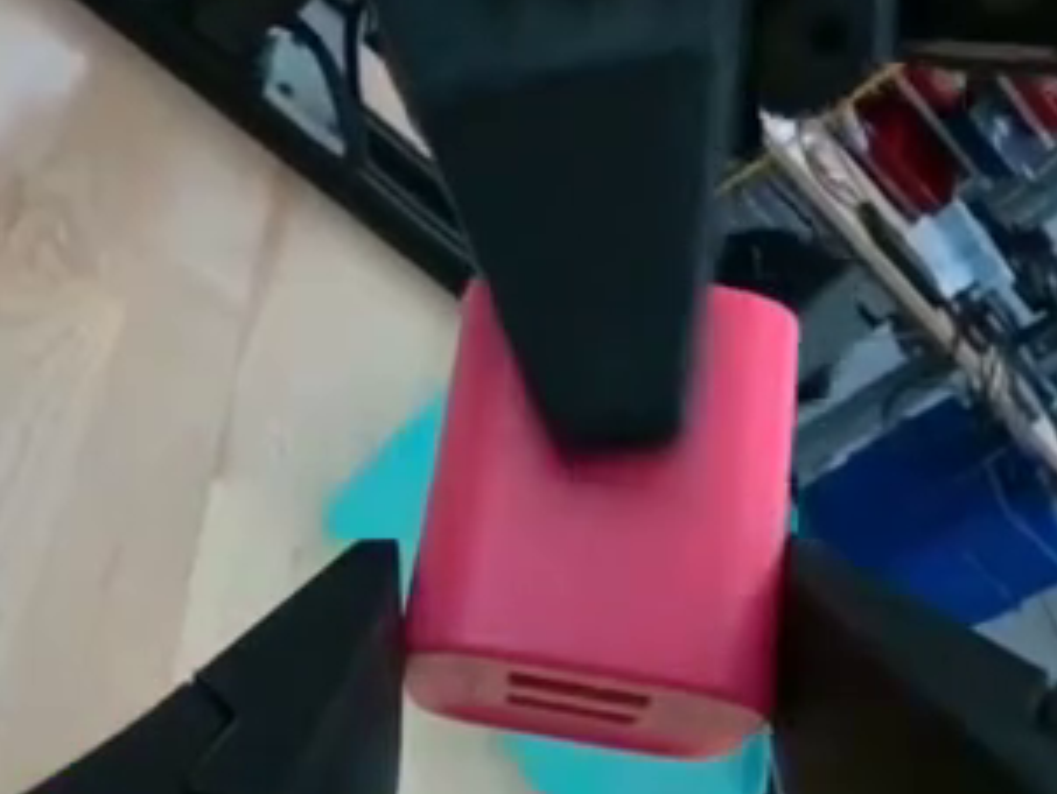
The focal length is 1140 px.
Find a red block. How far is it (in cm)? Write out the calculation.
Pixel: (607, 512)
Endpoints: (430, 497), (789, 531)
Span in the image = √((789 − 430)² + (531 − 497)²) = 361 px
Real span ≈ 3.1 cm
Depth = focal length × real span ÷ span in the image = 1140 × 3.1 ÷ 361 = 9.8 cm
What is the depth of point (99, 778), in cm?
6.2
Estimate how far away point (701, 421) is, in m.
0.10
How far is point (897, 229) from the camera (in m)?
2.65
